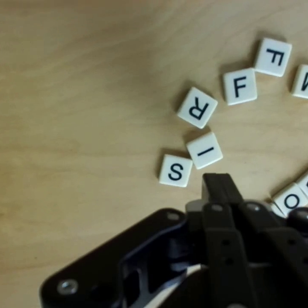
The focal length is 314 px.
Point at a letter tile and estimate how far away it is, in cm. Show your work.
Pixel: (240, 86)
Edge pixels: (237, 70), (243, 102)
Size in pixels = sqrt((243 - 237)**2 + (102 - 70)**2) = 33 px
Actual size ~ 1.9 cm
Distance from the camera = focal length * actual size / size in pixels = 314 * 1.9 / 33 = 18.1 cm
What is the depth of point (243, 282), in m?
0.078
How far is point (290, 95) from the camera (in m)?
0.194
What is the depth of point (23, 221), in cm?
19.6
